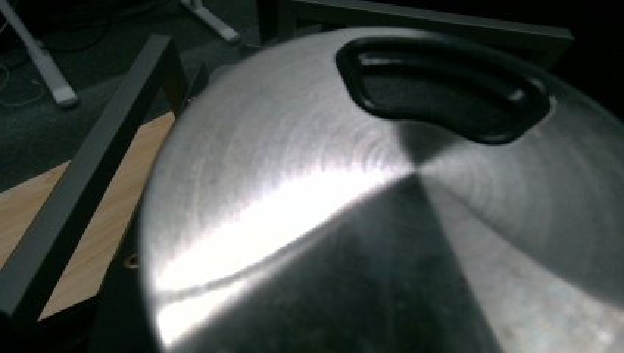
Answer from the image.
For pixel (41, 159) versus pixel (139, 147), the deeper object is pixel (41, 159).
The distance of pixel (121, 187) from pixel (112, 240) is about 7.1 centimeters.
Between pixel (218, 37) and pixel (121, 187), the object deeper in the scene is pixel (218, 37).
